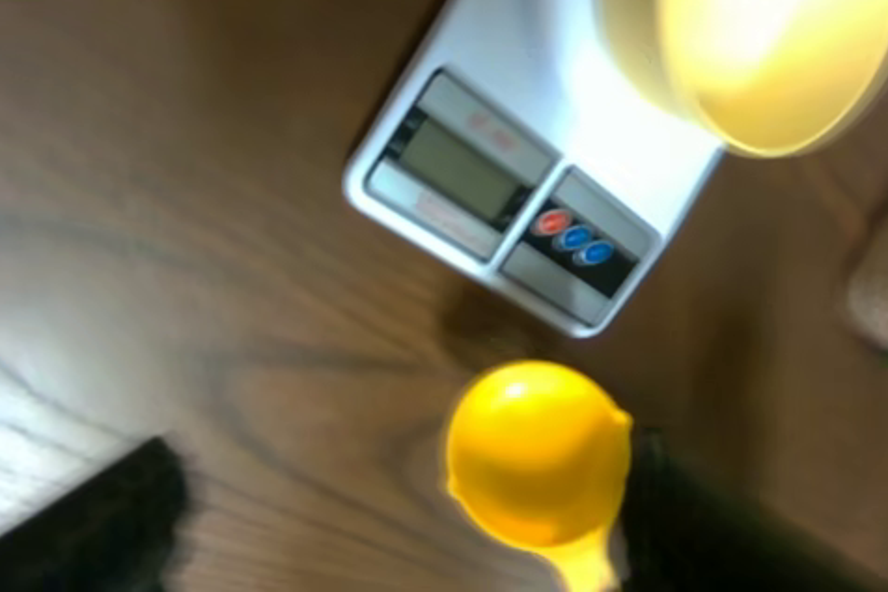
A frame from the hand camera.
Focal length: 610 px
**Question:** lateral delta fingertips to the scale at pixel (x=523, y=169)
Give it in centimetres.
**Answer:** right by 4.9cm

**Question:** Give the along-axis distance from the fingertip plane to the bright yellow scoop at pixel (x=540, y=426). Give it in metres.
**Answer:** approximately 0.095m

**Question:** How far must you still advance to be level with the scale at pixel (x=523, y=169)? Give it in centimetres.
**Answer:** approximately 17.1cm

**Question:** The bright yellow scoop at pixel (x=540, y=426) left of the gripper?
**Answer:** no

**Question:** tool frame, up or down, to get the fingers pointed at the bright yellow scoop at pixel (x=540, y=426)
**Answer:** down

